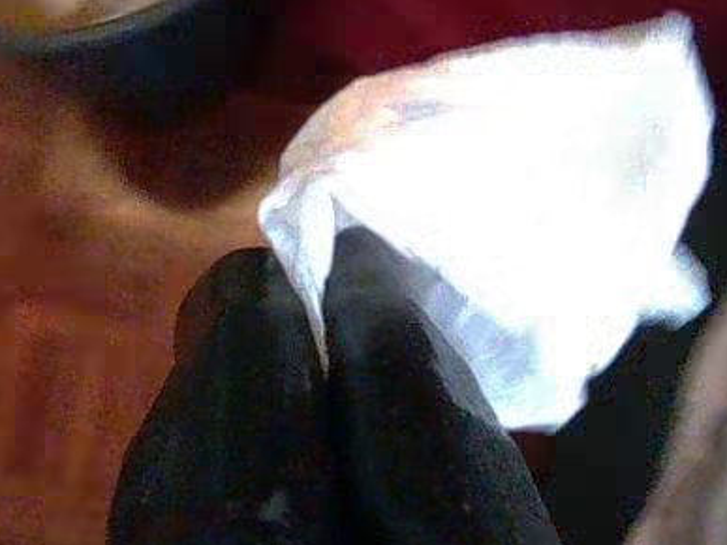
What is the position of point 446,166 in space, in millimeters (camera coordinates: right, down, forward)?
(10, -13, 94)

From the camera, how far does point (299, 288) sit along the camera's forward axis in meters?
0.08

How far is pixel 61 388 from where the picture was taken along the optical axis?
685mm

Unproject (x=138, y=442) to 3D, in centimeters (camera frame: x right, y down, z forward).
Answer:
(-2.0, 1.5, 6.6)

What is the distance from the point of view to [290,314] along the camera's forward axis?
72 millimetres

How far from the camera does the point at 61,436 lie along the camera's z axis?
68.6 cm

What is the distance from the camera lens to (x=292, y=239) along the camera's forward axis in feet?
0.26

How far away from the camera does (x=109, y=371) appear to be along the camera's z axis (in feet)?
2.26

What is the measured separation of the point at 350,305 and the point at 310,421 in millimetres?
14

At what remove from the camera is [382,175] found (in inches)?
3.47

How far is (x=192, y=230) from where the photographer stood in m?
0.71

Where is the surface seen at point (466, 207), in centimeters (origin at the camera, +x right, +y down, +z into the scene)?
(1.2, -0.8, 9.5)

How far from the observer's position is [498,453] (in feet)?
0.21
